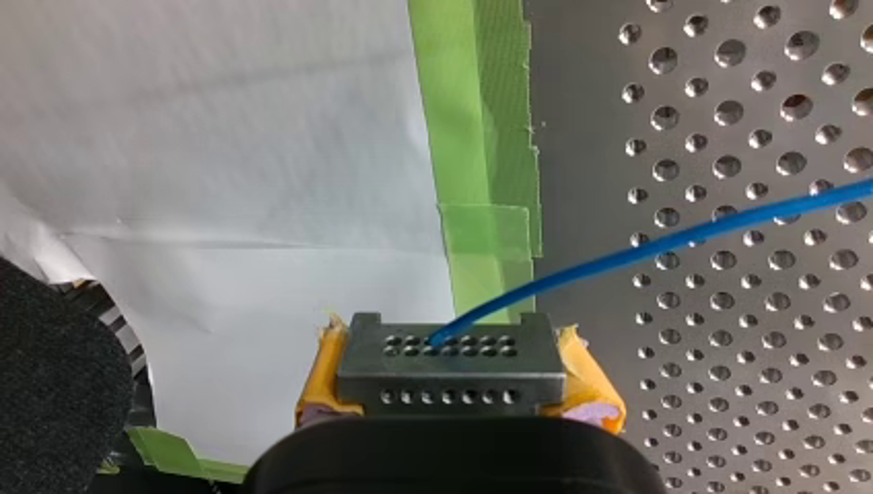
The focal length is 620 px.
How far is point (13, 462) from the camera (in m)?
0.374
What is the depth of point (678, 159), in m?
0.224
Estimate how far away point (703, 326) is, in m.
0.264
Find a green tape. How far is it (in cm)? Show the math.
Location: (484, 155)
Edge pixels: (433, 156), (530, 142)
Span in the image = sqrt((530 - 433)**2 + (156 - 142)**2) = 98 px
Real span ~ 4.0 cm
Depth = focal length * real span / span in the image = 620 * 4.0 / 98 = 25.3 cm
